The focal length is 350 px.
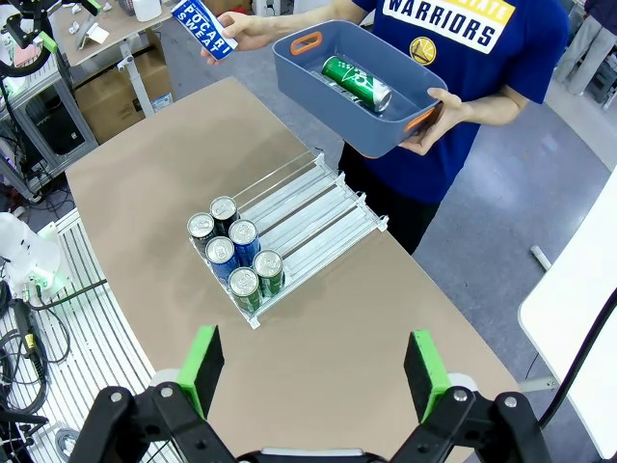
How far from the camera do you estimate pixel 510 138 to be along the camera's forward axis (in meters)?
2.186

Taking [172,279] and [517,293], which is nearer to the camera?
[172,279]

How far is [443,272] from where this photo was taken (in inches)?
68.55

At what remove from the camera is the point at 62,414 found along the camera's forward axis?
26.39 inches

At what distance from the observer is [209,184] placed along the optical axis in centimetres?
81.9

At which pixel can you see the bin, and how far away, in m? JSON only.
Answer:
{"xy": [324, 108], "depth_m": 0.553}

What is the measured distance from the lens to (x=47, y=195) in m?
1.724

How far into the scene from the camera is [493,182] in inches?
78.90

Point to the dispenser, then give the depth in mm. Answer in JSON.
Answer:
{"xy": [298, 216], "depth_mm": 789}

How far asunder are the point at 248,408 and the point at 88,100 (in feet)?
6.197

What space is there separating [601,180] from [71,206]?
3919mm

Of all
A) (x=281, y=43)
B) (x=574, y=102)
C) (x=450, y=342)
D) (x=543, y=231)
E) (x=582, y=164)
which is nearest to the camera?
(x=281, y=43)

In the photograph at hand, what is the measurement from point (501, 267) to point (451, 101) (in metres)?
1.592

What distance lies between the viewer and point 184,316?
68.3 centimetres

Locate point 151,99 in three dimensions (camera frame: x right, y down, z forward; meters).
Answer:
(-0.955, -0.871, 1.853)

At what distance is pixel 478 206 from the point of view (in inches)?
75.66

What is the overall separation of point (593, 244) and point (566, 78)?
295.7 centimetres

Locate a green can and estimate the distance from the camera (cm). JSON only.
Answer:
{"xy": [357, 83], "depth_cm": 56.2}

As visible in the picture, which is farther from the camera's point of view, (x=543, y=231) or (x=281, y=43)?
(x=543, y=231)

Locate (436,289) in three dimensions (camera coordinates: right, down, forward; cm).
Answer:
(28.7, 10.6, 73.9)
